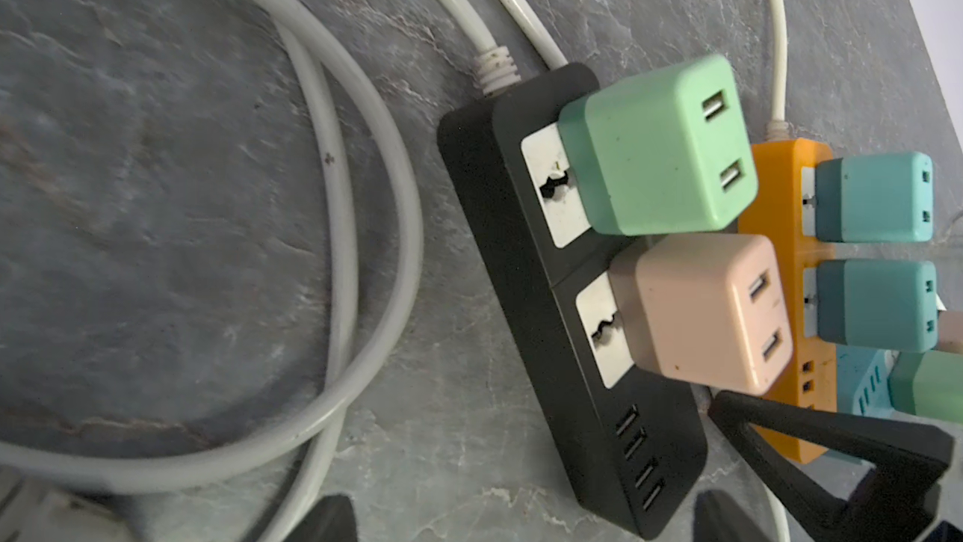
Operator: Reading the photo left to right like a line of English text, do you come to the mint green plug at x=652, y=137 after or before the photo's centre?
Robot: After
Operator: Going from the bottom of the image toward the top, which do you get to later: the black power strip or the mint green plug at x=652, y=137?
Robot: The mint green plug
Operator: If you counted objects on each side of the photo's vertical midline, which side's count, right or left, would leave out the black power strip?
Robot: Left
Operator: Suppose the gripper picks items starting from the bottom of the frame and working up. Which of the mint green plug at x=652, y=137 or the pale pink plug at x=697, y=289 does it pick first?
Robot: The pale pink plug
